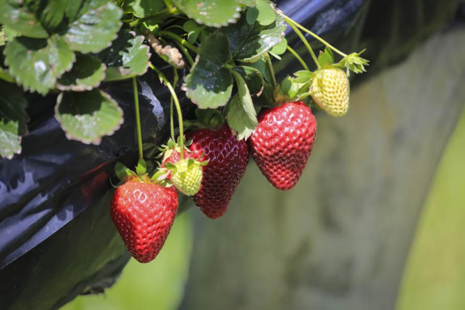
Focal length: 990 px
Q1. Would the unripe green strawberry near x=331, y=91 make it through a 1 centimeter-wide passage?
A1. no

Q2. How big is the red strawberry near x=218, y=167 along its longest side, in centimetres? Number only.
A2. 5.1

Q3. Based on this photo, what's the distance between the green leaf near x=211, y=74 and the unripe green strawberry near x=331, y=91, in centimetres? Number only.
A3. 8.7

